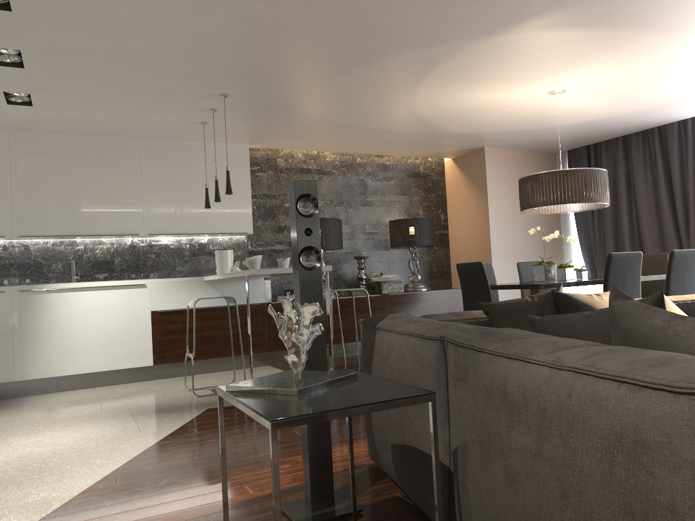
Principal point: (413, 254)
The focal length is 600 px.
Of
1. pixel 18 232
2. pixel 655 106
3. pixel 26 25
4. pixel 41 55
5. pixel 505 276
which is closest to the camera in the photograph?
pixel 26 25

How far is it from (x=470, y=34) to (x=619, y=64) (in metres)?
1.51

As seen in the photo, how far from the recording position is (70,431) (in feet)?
12.7

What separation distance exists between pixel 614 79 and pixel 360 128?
2.62 metres

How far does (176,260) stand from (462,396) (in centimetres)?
571

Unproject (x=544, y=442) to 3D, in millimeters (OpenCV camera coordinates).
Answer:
(282, 405, 1284)

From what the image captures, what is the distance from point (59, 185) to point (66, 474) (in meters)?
3.86

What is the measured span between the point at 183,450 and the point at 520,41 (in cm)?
343

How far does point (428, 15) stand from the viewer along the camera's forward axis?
3.73 m

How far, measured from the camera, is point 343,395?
1618mm

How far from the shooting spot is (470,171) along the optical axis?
26.3 feet

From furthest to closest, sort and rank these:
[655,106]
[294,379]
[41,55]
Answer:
[655,106] → [41,55] → [294,379]

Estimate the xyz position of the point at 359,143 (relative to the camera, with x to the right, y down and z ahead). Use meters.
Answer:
(-0.64, -1.33, 7.13)

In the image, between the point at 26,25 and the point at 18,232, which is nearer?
the point at 26,25

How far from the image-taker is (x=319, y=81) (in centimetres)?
485

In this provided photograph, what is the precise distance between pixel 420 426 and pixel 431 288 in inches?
248

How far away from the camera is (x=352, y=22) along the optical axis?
12.4 ft

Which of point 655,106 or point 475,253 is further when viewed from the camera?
point 475,253

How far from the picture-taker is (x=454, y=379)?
178cm

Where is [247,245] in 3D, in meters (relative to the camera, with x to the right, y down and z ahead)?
(-1.97, -0.10, 7.10)

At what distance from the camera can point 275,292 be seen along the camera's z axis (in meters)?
7.23

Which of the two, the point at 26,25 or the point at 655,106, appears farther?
the point at 655,106

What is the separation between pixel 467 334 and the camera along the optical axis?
1811 millimetres
